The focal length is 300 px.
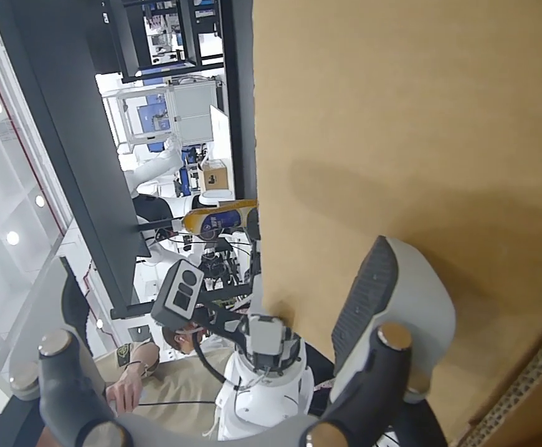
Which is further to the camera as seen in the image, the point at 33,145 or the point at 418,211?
the point at 33,145

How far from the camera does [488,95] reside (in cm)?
8.8

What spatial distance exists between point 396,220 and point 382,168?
21 mm

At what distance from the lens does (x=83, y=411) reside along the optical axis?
0.058m

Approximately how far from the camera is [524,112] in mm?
82

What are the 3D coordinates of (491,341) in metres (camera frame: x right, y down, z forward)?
(0.074, 0.040, 0.107)

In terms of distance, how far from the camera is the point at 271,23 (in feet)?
0.461

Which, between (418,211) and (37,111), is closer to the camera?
(418,211)

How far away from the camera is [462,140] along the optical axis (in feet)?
0.317

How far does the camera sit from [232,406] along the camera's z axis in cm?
35.7

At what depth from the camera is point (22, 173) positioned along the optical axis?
4.293 metres

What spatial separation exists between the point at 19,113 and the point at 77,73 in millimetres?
5046

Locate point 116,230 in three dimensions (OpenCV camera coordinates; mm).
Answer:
(-321, 22, 584)

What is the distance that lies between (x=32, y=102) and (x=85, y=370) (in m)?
0.447

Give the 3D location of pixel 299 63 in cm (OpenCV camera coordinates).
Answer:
(1.2, -7.0, 13.5)

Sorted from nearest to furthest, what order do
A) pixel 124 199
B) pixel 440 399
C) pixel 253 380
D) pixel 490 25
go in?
1. pixel 490 25
2. pixel 440 399
3. pixel 253 380
4. pixel 124 199

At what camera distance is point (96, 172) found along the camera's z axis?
0.512 meters

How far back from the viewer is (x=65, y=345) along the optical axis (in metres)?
0.069

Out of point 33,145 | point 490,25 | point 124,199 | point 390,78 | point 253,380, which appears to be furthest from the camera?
point 33,145

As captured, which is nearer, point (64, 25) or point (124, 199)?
point (64, 25)

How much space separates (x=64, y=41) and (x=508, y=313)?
0.644 metres

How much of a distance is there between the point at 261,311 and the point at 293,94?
17.1 cm
